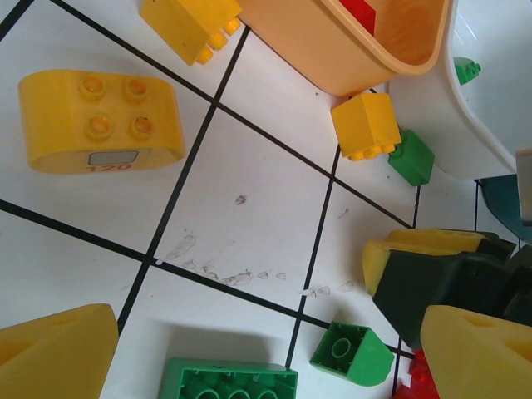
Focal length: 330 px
[INFO] claw tip to the rounded yellow brick at <100, 115> distance: 9.6 centimetres
